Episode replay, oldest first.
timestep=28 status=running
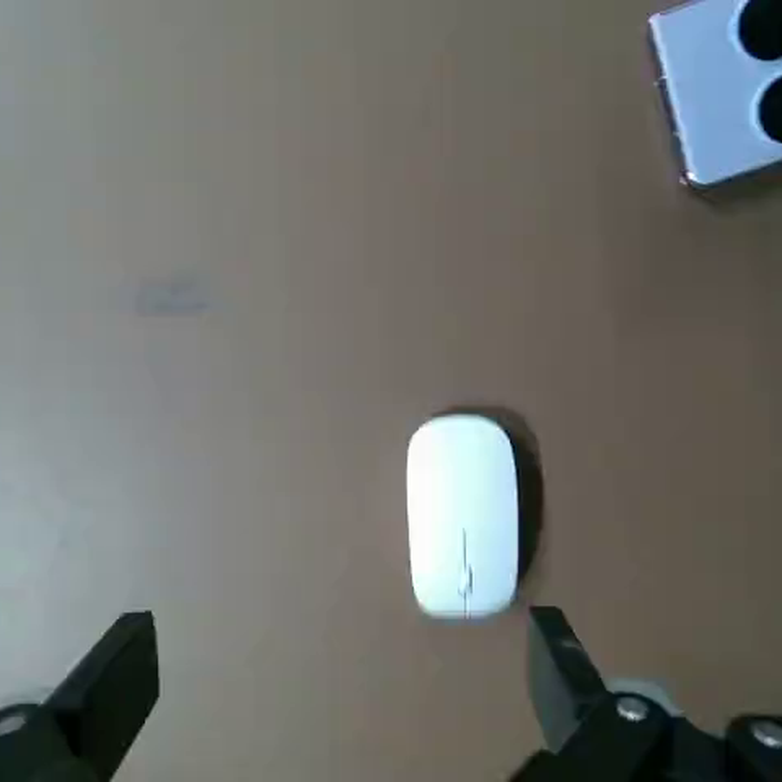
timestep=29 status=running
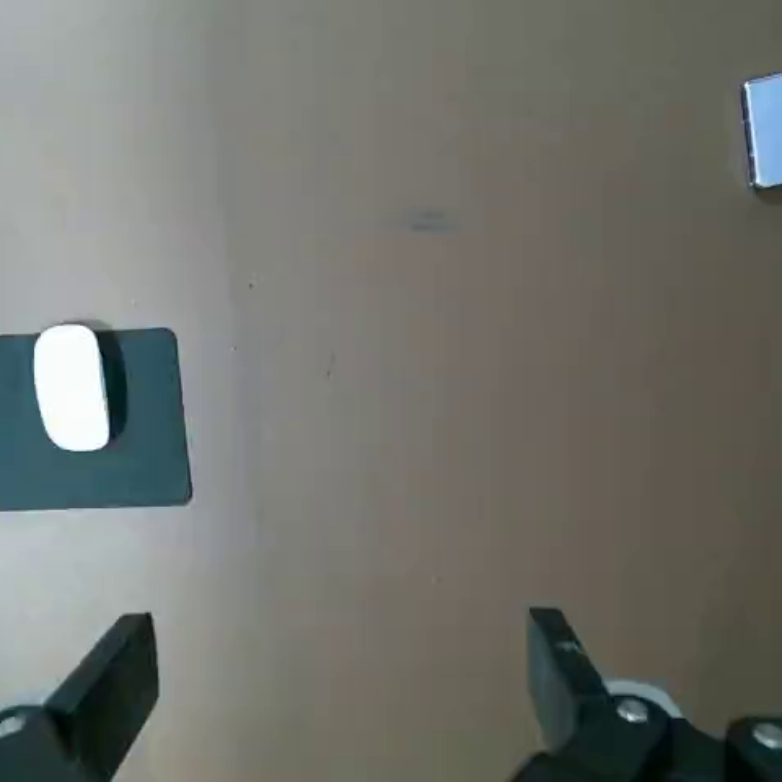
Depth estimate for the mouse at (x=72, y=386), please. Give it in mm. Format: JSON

{"result_mm": 554}

